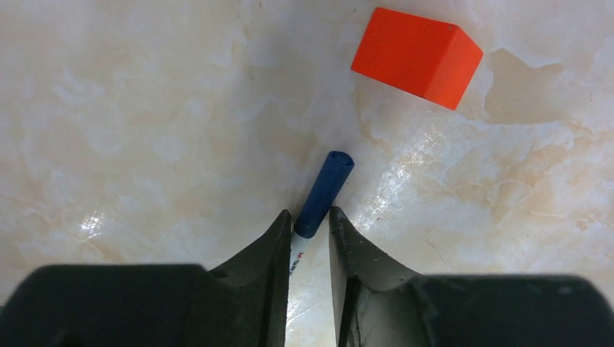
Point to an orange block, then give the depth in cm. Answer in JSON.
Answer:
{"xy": [415, 54], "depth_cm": 10.8}

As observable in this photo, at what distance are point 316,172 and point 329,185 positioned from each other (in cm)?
1.0

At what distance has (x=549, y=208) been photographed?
151mm

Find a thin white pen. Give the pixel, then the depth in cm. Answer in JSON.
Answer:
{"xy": [298, 249], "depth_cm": 15.8}

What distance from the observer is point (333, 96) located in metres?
0.13

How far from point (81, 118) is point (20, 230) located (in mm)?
72

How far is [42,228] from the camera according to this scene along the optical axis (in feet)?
0.51

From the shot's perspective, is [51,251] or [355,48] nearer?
[355,48]

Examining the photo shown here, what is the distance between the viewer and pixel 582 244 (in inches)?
6.24

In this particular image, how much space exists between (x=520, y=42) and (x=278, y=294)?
132mm

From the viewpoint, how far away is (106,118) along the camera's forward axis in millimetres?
135

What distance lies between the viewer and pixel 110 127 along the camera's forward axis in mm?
136

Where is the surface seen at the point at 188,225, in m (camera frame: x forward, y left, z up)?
(0.154, 0.061, -0.025)

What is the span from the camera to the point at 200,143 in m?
0.14

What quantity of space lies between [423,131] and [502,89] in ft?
0.12

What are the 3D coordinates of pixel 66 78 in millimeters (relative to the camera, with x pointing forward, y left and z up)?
(129, 102, 40)

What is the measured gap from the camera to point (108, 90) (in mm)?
131

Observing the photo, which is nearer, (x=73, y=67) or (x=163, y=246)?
(x=73, y=67)
